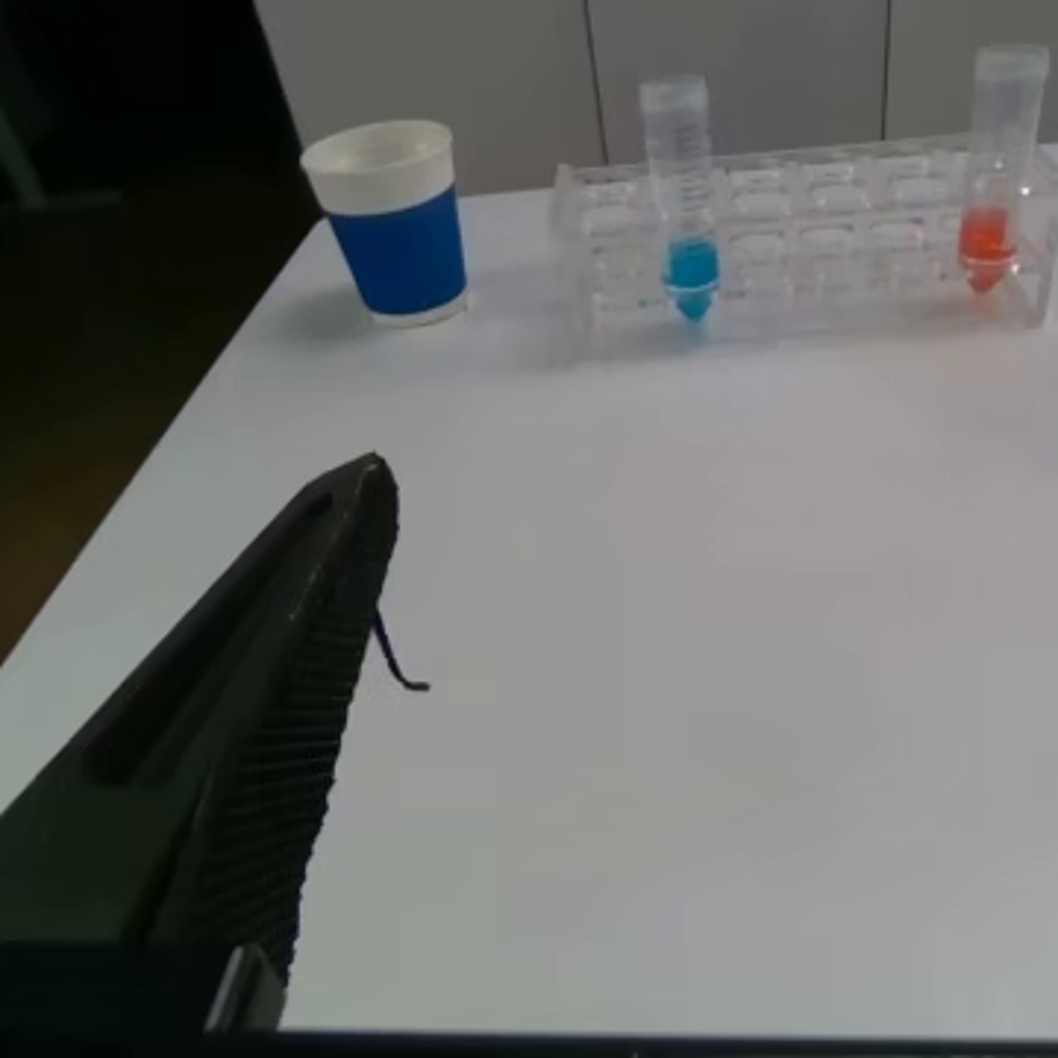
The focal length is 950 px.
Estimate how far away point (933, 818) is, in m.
0.271
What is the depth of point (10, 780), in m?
0.312
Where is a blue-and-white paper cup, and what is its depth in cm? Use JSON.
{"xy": [380, 171], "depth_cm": 46.7}
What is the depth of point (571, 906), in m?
0.262
